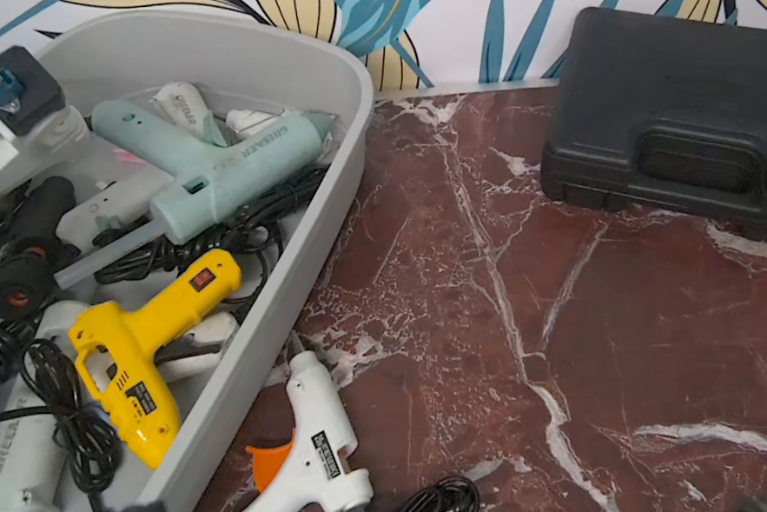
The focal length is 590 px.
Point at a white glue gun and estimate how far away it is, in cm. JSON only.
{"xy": [304, 474], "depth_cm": 36.6}
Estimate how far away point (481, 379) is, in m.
0.418
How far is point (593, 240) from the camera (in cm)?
48.2
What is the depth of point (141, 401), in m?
0.368
